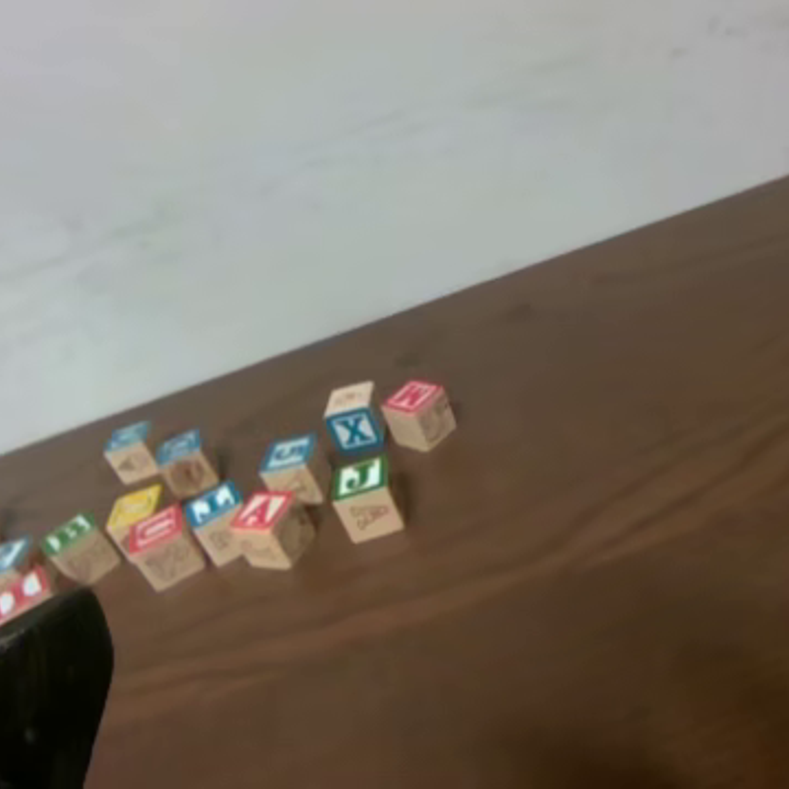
Query: is the cube at 211,511 too far away for the fingertips if they can only reach 10cm?
Result: yes
Query: The cube at 211,511 stays put; if you carried the green block at 362,478 there, would you move it right or left across the image?
Result: left
